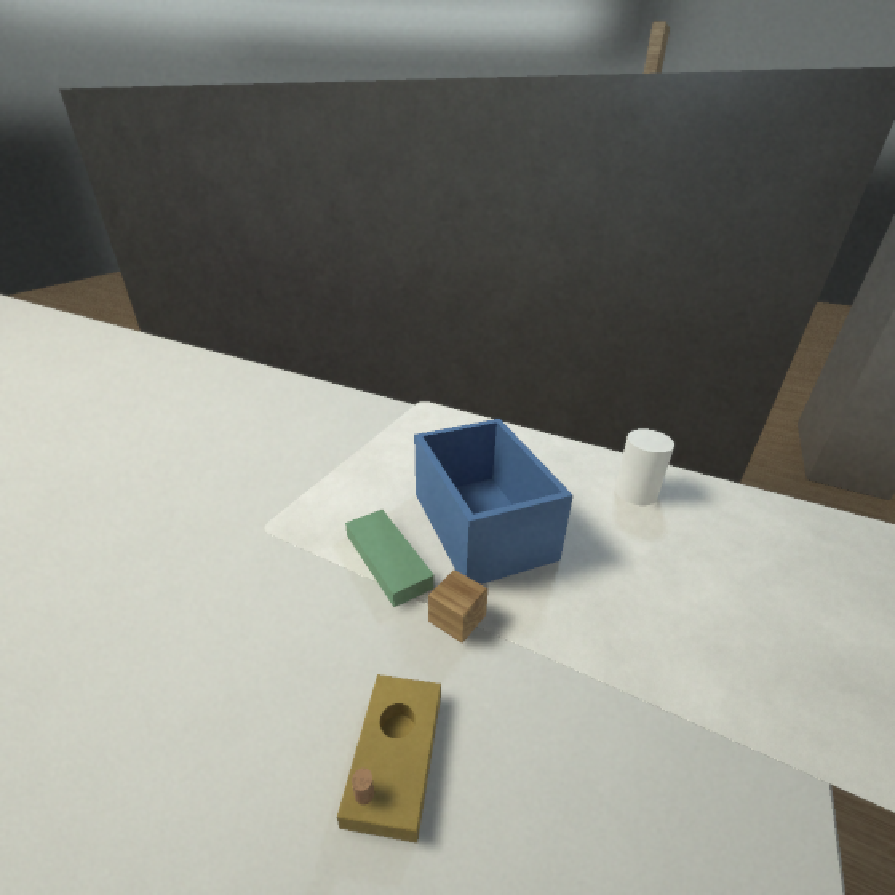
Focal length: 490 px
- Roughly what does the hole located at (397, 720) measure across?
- 0.02 m
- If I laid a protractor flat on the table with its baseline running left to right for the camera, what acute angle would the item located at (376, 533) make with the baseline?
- 58 degrees
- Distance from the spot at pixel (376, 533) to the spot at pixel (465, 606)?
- 0.11 m
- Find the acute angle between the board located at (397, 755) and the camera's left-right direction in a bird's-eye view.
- 82 degrees
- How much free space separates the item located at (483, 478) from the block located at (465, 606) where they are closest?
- 0.01 m
